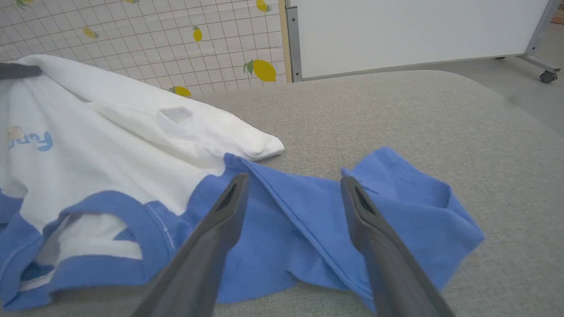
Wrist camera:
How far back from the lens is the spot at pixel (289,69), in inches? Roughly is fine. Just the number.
35

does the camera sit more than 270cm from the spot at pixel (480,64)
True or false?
False.

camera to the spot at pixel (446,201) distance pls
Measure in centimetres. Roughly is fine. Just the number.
18

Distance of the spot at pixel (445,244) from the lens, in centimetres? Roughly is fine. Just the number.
15

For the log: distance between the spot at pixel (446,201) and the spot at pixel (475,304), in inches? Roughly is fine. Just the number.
3

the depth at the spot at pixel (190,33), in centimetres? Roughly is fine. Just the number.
79

